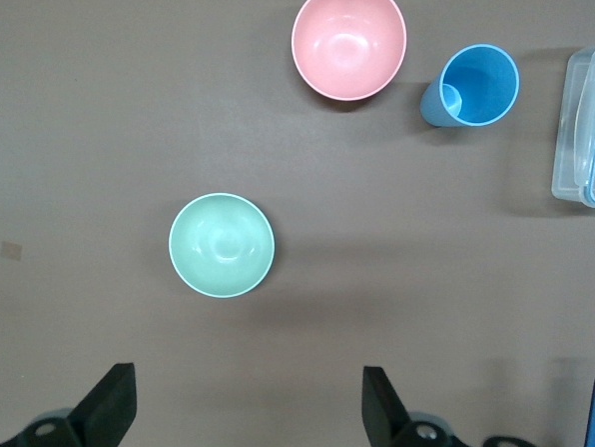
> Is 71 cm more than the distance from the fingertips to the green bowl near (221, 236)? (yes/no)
Yes
